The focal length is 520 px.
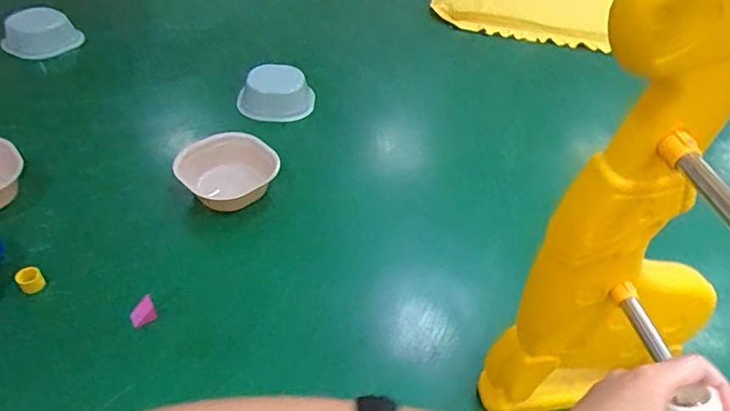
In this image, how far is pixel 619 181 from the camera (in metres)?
0.622

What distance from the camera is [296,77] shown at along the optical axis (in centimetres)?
167.8

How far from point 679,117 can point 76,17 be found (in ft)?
6.131

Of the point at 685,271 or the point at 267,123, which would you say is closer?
the point at 685,271

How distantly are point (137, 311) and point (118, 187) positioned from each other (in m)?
0.471

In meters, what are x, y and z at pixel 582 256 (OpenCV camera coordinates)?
(0.296, 0.069, 0.708)

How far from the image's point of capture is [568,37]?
2330 mm

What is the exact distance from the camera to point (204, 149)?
4.471 ft

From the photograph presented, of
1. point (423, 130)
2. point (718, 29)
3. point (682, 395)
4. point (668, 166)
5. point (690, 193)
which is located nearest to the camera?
point (682, 395)

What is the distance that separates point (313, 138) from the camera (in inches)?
66.15

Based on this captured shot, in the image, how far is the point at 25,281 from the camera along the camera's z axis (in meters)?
1.086

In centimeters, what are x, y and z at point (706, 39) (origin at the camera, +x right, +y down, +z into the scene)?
(32.2, -15.6, 49.1)

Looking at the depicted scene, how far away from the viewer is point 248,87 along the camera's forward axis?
165.2cm

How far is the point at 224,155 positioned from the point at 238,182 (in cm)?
7.7

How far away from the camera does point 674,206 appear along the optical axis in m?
0.652

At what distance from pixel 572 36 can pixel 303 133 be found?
1.395m

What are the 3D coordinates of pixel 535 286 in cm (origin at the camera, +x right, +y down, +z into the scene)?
(25.7, 12.2, 78.8)

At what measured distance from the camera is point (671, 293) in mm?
857

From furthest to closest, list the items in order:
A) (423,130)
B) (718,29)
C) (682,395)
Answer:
(423,130) > (718,29) > (682,395)

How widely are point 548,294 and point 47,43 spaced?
1.663 m

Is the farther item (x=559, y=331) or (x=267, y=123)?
(x=267, y=123)

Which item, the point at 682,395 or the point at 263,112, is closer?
the point at 682,395

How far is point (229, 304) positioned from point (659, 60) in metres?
1.179
